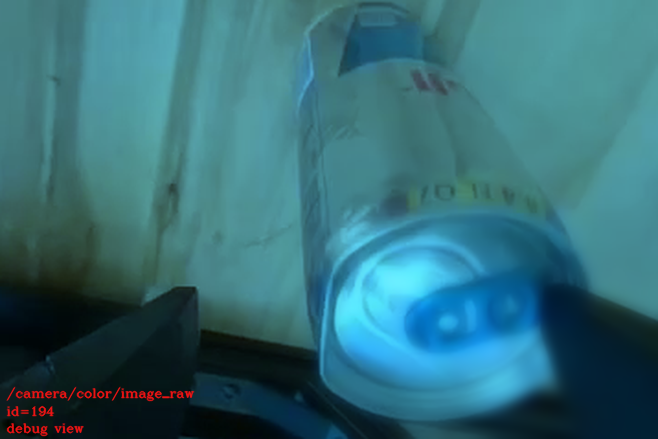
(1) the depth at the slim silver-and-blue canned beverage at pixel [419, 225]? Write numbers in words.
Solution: ten centimetres
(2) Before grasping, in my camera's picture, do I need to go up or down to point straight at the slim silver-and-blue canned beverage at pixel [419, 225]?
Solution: up
